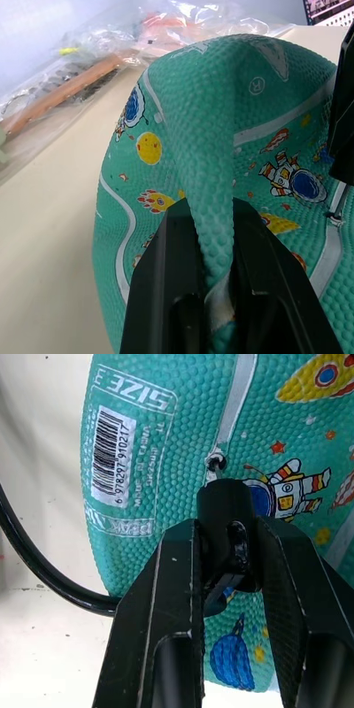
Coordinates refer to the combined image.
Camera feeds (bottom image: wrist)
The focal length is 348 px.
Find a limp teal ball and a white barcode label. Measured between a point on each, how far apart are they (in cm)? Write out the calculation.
Limp teal ball: pixel (335, 464), depth ≈ 11.4 cm
White barcode label: pixel (127, 453), depth ≈ 10.9 cm
Difference in the image plane ≈ 6.8 cm
Depth difference = 11.4 − 10.9 = 0.5 cm
Total distance = √(difference in the image plane² + depth difference²) = √(6.8² + 0.5²) = 6.8 cm
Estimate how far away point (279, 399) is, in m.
0.104
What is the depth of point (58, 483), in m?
0.191
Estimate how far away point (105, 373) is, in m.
0.105
